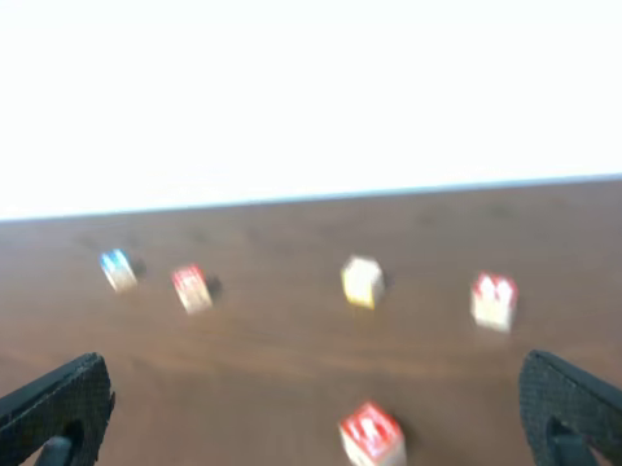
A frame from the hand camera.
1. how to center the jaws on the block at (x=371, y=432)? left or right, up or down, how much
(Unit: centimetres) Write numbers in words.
Right: four centimetres / down: seventeen centimetres
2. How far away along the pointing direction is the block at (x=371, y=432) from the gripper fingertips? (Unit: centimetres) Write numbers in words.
Thirteen centimetres
